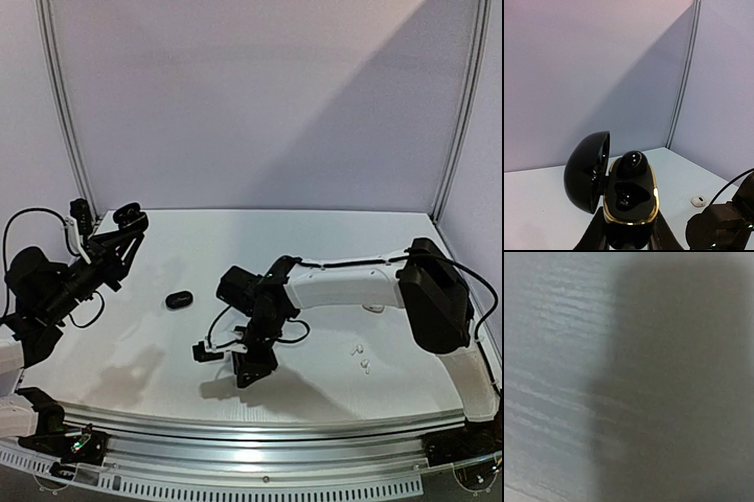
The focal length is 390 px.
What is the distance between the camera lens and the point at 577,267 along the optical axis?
0.348 ft

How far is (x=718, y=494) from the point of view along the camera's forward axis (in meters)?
0.10

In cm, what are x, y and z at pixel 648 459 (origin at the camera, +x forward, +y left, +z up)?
(10.2, -0.5, -2.2)

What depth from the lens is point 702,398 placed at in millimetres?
95

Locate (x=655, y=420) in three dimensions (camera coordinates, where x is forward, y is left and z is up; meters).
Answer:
(0.100, -0.007, -0.011)

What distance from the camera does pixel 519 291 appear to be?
4.48 inches

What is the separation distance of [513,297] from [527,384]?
2.7cm

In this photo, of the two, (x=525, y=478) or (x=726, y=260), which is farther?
(x=525, y=478)

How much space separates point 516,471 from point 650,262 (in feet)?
0.25

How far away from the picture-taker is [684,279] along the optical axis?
0.312 feet

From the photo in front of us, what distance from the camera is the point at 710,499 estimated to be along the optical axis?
0.316ft

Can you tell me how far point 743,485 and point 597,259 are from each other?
7.2 cm

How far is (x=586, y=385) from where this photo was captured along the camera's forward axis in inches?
4.21

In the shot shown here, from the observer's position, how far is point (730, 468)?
0.09 meters

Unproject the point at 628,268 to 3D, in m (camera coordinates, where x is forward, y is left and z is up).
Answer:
(0.100, 0.001, 0.029)

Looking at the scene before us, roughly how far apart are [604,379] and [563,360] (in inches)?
0.55

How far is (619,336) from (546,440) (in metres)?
0.04

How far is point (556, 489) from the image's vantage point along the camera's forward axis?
11.3 cm

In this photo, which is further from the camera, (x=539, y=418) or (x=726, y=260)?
(x=539, y=418)

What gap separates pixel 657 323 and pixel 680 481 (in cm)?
4.2
